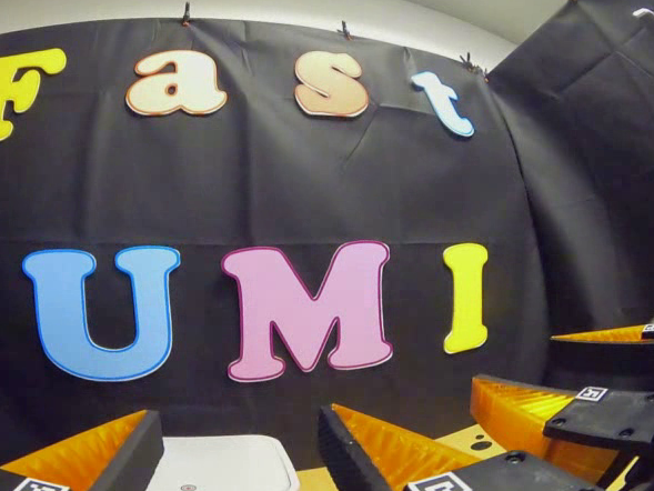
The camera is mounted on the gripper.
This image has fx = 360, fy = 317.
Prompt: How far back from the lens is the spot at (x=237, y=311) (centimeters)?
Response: 67.8 centimetres

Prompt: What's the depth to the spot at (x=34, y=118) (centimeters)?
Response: 56.4 centimetres

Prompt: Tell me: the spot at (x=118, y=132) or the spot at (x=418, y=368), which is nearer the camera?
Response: the spot at (x=118, y=132)

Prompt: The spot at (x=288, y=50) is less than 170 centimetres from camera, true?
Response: yes

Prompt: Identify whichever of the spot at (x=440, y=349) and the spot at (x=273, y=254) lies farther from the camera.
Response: the spot at (x=440, y=349)

